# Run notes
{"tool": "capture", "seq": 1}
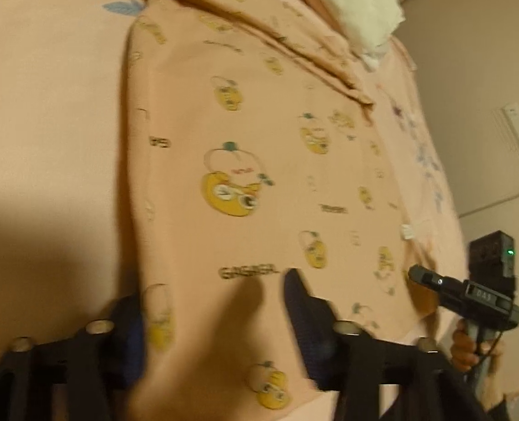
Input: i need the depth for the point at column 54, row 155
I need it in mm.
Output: 92
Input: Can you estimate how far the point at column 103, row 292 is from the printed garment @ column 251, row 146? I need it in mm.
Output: 122
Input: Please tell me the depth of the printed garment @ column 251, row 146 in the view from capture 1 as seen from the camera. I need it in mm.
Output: 174
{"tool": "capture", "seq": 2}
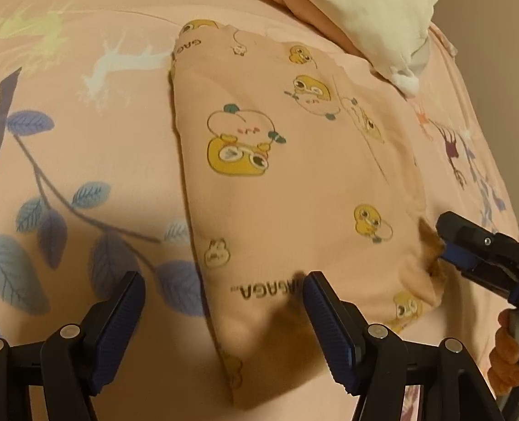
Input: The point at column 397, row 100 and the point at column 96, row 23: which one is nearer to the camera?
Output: point at column 96, row 23
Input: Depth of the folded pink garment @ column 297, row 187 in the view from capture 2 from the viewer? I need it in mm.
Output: 146
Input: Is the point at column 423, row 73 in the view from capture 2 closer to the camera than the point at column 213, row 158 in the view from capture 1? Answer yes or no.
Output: no
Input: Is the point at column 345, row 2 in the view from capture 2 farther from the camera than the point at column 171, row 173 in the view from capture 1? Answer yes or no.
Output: yes
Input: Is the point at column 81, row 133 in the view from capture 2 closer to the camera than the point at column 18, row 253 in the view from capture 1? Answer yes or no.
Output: no
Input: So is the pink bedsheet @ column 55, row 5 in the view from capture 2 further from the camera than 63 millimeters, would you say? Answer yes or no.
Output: yes
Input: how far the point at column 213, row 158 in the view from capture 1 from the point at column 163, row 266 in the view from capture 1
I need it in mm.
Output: 66
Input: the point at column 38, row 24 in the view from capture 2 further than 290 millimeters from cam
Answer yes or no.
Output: no
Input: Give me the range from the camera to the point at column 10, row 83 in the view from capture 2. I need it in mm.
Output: 112
